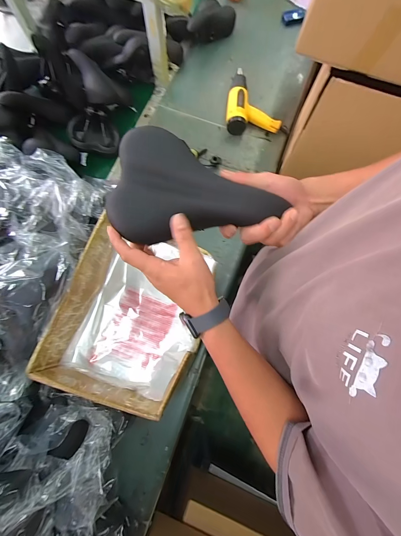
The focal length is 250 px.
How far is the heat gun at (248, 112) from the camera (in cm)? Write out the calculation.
Opposite edges: (234, 75), (277, 132)
Actual size ~ 26.5 cm
Size in pixels = sqrt((277 - 234)**2 + (132 - 75)**2) = 71 px
Depth = focal length * actual size / size in pixels = 250 * 26.5 / 71 = 93.3 cm
